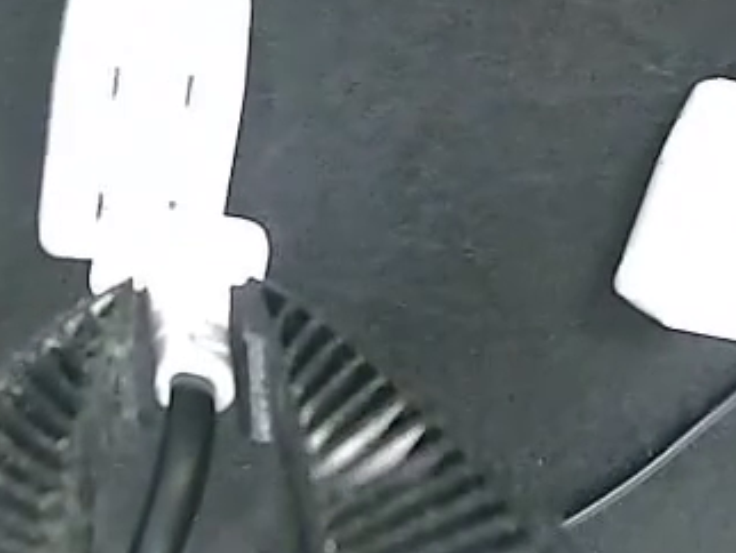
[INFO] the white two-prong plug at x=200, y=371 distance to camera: 0.13 metres
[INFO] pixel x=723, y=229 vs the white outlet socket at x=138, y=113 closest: The white outlet socket at x=138, y=113
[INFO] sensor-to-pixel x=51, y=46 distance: 0.17 metres
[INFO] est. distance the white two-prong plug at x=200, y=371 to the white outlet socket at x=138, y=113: 0.06 metres
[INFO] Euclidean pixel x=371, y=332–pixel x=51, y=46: 0.09 metres
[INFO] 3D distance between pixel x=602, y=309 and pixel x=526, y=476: 0.04 metres
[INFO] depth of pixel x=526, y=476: 0.25 metres
